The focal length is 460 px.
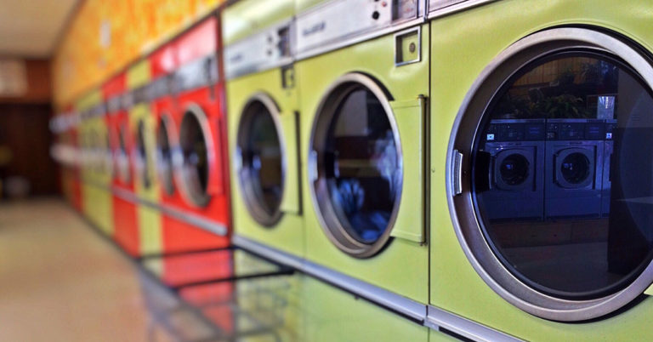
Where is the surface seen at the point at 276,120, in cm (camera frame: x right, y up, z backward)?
(-23, 23, -210)

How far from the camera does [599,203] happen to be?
3.31 ft

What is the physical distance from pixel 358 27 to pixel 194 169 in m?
2.01

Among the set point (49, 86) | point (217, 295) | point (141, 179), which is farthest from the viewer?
point (49, 86)

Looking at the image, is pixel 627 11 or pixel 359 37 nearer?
pixel 627 11

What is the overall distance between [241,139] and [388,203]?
46.4 inches

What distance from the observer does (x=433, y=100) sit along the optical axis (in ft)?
4.30

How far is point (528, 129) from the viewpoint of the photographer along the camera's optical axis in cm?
112

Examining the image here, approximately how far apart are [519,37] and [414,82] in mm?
353

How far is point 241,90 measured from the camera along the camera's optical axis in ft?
8.12

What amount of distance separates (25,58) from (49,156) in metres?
2.24

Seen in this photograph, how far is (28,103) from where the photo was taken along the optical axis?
10.2 meters

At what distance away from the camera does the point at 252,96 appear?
233 cm

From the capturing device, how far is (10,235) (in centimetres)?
645

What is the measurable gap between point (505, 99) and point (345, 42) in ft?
2.22

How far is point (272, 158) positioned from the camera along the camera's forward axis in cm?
241

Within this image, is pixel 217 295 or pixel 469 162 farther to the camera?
pixel 217 295

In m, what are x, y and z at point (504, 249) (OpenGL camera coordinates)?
(0.46, -0.20, -1.18)

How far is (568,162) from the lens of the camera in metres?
1.07

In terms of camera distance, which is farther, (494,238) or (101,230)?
(101,230)

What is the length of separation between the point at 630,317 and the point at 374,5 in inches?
43.9

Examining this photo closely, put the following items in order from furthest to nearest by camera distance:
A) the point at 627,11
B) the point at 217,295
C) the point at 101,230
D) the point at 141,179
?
the point at 101,230, the point at 141,179, the point at 217,295, the point at 627,11

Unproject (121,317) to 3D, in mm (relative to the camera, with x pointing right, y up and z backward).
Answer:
(-1477, -1055, -3281)
